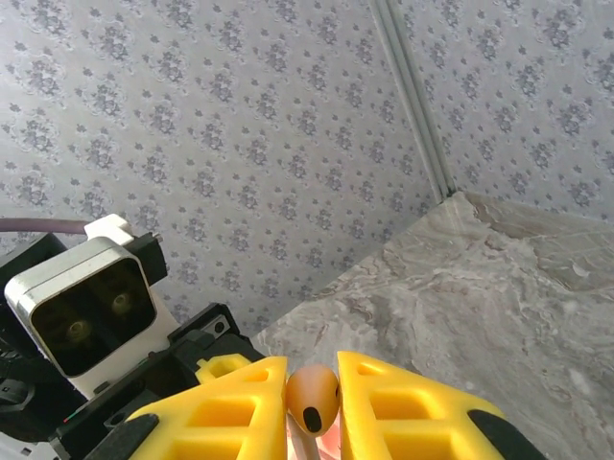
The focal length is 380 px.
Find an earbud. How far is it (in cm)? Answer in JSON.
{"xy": [312, 388], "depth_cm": 8.4}
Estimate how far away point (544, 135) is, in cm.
60.0
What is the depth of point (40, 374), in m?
0.221
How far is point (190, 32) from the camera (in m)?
0.618
